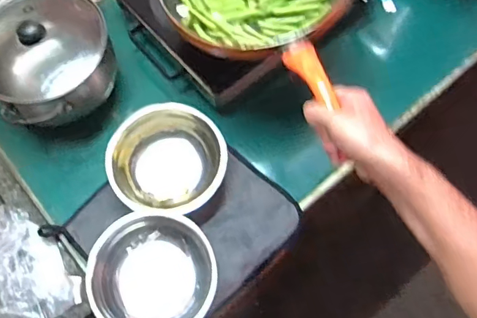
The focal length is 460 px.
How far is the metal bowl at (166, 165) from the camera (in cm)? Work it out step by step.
Opposite edges: (104, 158), (228, 158)
True size: about 20.1 cm
Apparent size = 228 - 104 = 124 px
Depth = focal length * true size / apparent size = 460 * 20.1 / 124 = 74.6 cm
